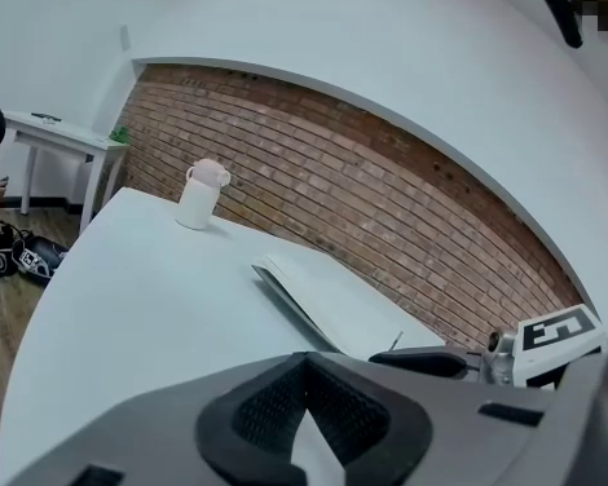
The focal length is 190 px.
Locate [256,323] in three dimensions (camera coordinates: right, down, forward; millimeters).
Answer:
(-56, 97, 219)

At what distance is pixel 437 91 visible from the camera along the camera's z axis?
0.639 metres

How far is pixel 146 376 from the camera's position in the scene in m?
0.096

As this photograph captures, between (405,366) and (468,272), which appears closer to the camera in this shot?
(405,366)

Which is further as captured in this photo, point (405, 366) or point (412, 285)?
point (412, 285)

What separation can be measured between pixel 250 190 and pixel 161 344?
2.989 feet

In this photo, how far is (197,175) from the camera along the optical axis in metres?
0.327

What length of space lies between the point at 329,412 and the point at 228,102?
132.5 centimetres

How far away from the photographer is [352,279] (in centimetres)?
67.0

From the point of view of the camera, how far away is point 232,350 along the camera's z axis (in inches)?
6.45

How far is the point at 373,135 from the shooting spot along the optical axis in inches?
32.89

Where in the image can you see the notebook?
[338,300]

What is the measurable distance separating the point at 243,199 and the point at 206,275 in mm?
781

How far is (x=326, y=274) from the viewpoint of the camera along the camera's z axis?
1.864ft

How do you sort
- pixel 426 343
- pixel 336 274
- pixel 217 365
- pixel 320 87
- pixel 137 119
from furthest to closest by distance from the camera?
pixel 137 119
pixel 320 87
pixel 336 274
pixel 426 343
pixel 217 365

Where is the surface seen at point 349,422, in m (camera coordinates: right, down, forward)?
(0.020, 0.077, 0.064)

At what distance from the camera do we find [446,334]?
824 millimetres

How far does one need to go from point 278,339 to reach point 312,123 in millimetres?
972
